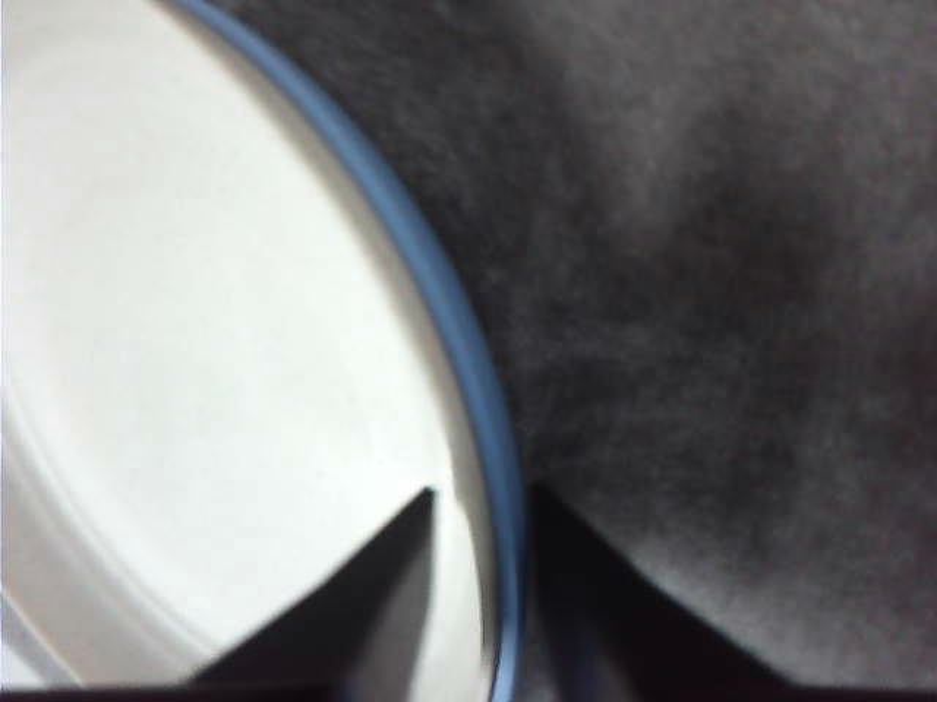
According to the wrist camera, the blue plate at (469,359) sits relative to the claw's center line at 2.8 cm up.
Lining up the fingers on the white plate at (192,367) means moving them 7.1 cm to the left and 1.0 cm up.
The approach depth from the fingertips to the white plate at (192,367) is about 4.5 cm.
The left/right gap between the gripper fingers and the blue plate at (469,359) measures 0.3 cm to the left.
